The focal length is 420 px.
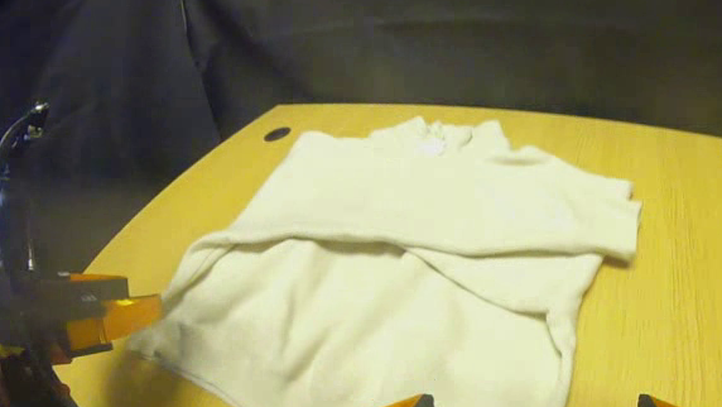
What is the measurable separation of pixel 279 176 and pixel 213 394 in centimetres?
32.9

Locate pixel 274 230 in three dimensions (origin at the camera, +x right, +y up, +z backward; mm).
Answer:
(-96, -30, -435)

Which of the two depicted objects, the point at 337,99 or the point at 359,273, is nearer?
the point at 359,273

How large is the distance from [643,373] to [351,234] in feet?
0.970

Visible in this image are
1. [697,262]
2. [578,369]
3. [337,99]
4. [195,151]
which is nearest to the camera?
[578,369]

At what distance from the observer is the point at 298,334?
1.079ft

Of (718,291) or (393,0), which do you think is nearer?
(718,291)

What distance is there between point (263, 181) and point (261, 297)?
322mm

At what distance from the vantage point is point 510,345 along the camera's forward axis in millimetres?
276

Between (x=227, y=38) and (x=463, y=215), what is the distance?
0.900 meters

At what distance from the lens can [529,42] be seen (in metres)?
0.581

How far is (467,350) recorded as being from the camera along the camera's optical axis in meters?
0.283

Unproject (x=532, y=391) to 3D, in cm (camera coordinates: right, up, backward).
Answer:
(11.0, -15.2, -23.8)

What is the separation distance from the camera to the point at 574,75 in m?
0.572

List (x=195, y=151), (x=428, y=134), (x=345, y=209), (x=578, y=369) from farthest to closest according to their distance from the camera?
(x=195, y=151) > (x=428, y=134) > (x=345, y=209) > (x=578, y=369)

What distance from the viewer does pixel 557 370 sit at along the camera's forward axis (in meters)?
0.245

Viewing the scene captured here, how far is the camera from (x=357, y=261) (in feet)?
1.300

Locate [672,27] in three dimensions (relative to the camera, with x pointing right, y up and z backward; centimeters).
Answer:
(42.2, 32.8, -42.3)

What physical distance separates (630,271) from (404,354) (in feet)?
0.739

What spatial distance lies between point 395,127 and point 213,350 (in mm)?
460

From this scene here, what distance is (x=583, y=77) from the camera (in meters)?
0.564

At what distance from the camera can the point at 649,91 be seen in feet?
1.667

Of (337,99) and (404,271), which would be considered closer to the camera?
(404,271)
